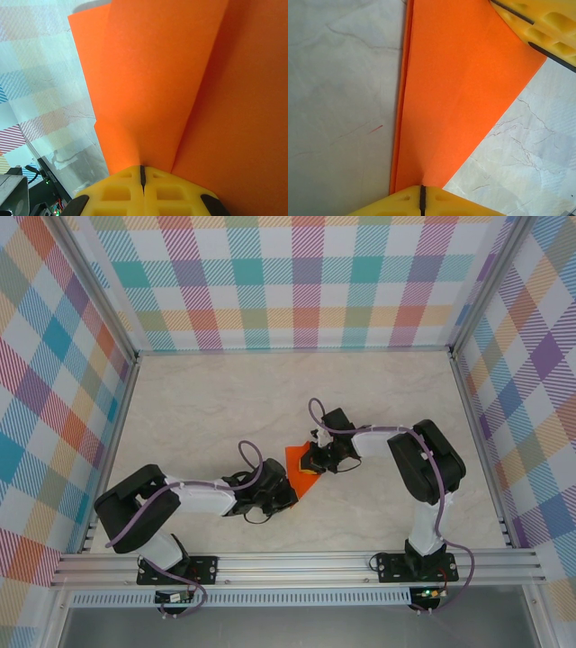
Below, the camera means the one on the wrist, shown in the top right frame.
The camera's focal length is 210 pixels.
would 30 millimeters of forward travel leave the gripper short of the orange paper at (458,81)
no
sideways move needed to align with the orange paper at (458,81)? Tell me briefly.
Measured left/right from the fingertips, the orange paper at (458,81) sits 0.015 meters to the right.
